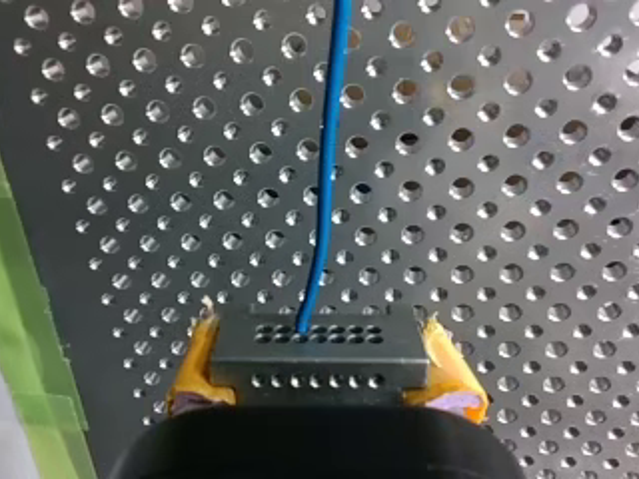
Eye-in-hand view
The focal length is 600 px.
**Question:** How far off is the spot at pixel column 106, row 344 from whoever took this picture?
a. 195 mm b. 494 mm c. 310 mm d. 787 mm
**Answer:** c

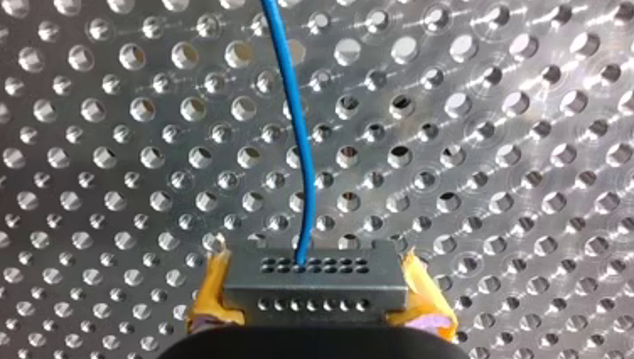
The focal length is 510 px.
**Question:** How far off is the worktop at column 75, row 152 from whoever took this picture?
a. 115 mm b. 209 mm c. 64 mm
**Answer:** b

